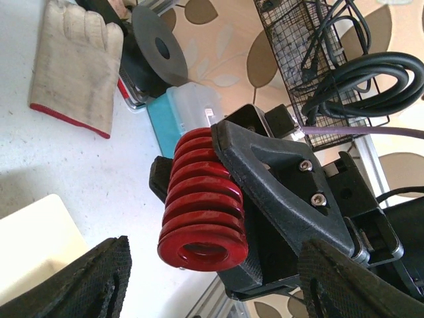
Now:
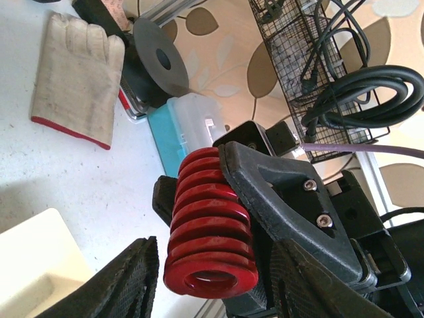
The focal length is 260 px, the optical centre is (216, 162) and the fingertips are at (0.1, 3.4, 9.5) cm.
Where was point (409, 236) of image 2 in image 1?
[404, 214]
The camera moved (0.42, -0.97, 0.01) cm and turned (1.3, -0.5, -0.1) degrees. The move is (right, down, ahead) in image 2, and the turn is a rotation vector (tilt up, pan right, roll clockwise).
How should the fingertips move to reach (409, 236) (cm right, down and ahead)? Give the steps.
Same point in image 1: (404, 214)
Lens distortion: small
Corrected for the turn = (404, 214) rotated by (-1.3, 0.5, 0.1) degrees = (408, 221)
Shift in y = 221 - 236 = -15 px
Pixels from centre = 221 - 162 = 59 px
Depth = (focal length * move down - pixels from centre * move ahead) / shift = (260 * (-0.97) - 59 * 0.01) / (-15) = (-252.2 - 0.59) / (-15) = -252.79 / (-15) = 16.9 cm
Right of the camera ≈ 12.8 cm
Down from the camera ≈ 4.9 cm
From the fingertips = (right, down, depth) - fingertips = (12.8, 4.9, 16.9) - (0.1, 3.4, 9.5) = (12.7, 1.5, 7.4) cm
If I closed now, would that point be between the fingertips? no
